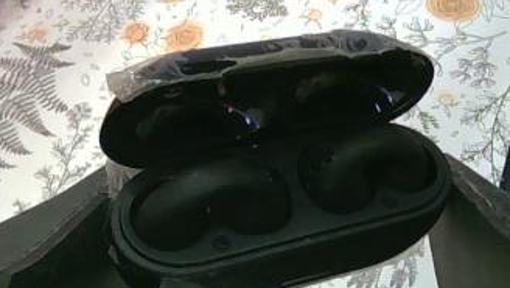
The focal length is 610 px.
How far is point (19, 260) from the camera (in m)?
0.080
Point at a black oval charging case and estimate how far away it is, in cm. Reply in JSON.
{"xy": [280, 182], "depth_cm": 11.0}
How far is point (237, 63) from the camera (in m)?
0.108
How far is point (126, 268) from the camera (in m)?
0.102
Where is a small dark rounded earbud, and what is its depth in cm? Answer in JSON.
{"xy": [342, 172], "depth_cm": 11.1}
